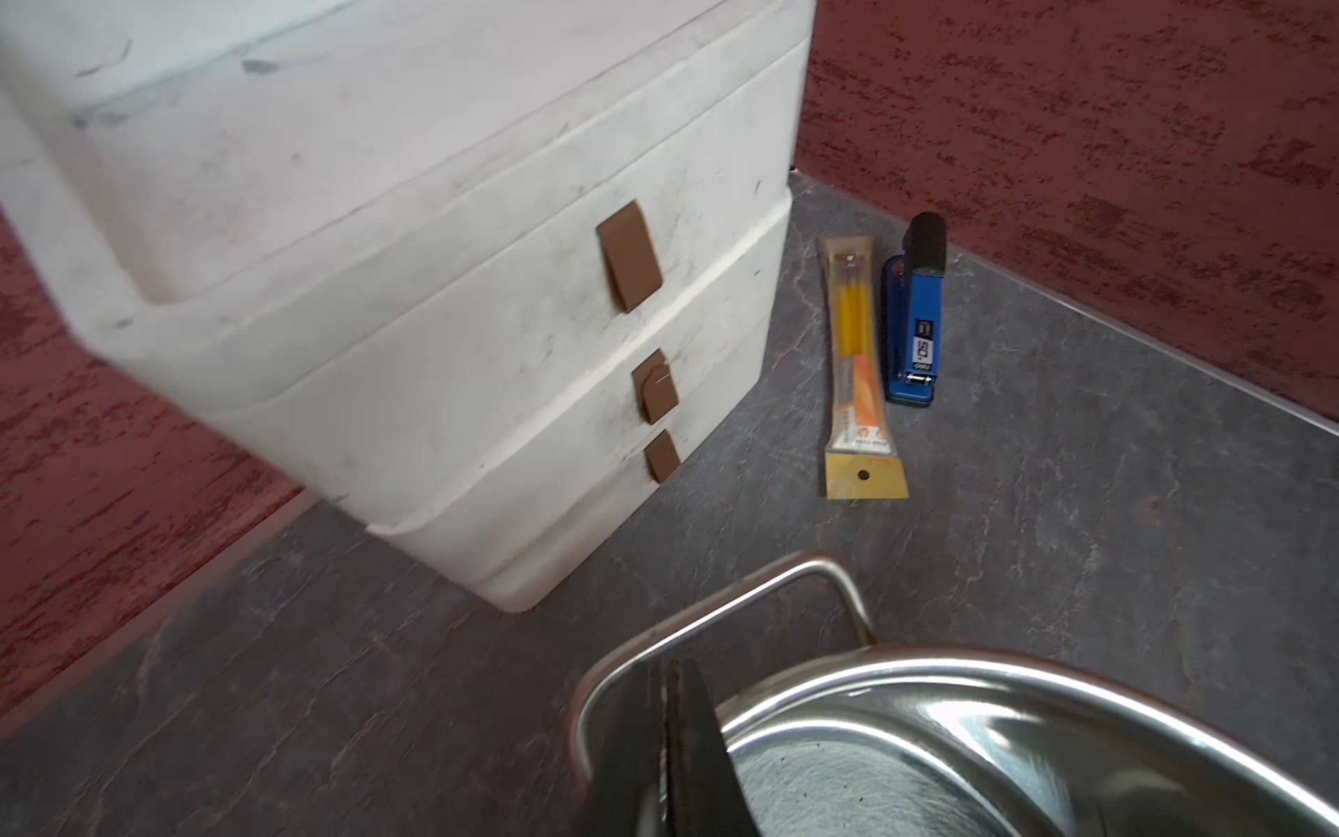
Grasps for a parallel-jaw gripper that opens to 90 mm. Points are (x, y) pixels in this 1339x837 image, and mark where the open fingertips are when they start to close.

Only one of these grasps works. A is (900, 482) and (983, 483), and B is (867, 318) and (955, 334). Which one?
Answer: B

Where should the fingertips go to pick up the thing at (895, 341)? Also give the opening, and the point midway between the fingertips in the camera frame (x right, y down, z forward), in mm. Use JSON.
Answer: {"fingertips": [[878, 307], [949, 308]], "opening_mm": 56, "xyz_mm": [206, -83, 389]}

